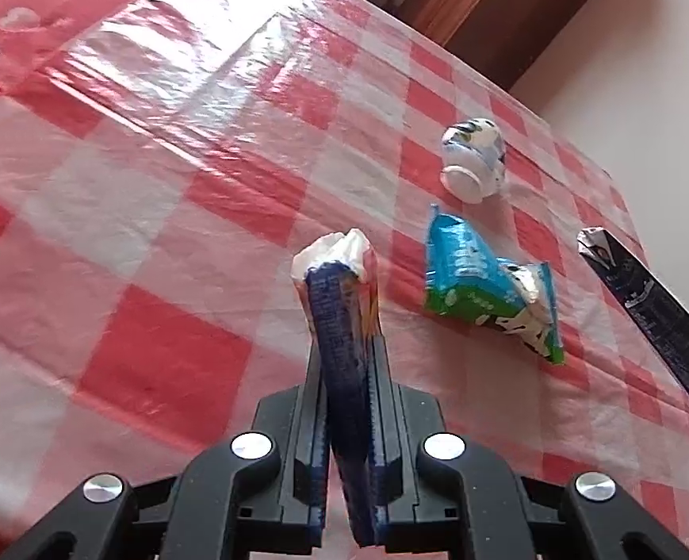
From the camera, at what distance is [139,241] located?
7.66 inches

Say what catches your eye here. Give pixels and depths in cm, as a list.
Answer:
- carton (646, 307): 22.4 cm
- flattened blue packet (337, 299): 8.8 cm
- pink checked table (119, 267): 18.3 cm

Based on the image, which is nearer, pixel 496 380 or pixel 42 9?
pixel 496 380

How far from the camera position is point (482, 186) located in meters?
0.35

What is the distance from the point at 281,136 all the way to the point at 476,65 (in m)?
1.52

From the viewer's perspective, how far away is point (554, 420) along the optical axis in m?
0.27

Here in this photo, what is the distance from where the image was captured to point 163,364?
172 mm

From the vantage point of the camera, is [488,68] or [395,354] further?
[488,68]

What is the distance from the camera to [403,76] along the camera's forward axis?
1.431 ft

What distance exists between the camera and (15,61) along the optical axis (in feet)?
1.06

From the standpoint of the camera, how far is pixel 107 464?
14.0cm

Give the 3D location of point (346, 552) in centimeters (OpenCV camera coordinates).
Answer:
(0.0, 10.4, 16.5)

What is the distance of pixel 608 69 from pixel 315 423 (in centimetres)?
144.6

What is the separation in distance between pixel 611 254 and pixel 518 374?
8.9 cm

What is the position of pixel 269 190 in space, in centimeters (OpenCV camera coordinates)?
(-4.0, -4.7, 25.3)

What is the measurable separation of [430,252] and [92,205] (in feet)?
0.57

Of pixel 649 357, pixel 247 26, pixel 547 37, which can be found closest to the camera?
pixel 247 26

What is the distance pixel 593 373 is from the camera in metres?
0.32
